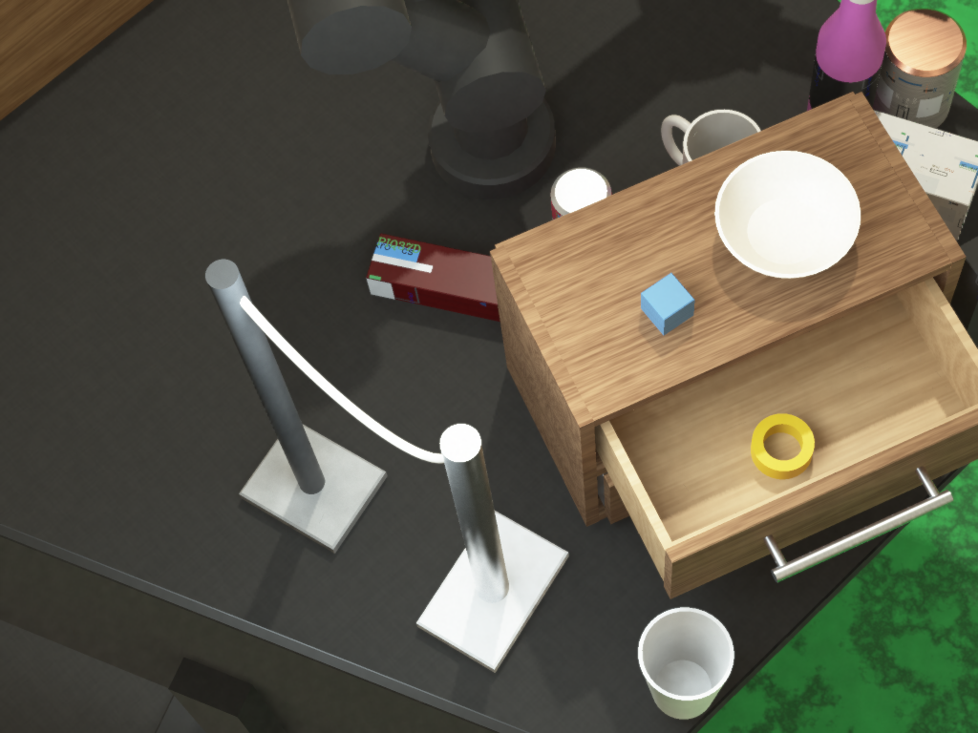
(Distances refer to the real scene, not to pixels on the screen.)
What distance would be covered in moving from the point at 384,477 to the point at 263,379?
0.27 metres

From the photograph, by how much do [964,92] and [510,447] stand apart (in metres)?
1.14

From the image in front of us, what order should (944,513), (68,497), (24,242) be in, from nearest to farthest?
(68,497) → (24,242) → (944,513)

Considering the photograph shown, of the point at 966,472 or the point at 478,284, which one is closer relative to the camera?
the point at 478,284

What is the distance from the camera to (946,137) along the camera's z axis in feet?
5.70

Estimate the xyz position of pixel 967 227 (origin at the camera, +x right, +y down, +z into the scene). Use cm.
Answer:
(44.3, -12.9, 178.5)

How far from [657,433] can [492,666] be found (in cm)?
24.5

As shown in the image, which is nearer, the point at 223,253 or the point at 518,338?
the point at 518,338

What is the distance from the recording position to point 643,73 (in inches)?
73.92

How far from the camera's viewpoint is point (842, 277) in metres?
1.52

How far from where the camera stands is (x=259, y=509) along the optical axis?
5.640 feet

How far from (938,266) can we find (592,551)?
39.2cm

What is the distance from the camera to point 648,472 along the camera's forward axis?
1576 mm

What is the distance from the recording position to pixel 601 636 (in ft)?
5.41

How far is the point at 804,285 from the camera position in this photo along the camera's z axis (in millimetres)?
1518

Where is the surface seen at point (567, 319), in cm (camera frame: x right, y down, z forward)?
(6.2, -3.7, 152.1)

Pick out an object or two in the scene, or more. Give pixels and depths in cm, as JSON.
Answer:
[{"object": "can", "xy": [921, 66], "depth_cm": 173.1}, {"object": "cup", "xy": [685, 660], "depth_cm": 163.1}]

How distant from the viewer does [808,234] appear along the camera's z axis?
153.2cm
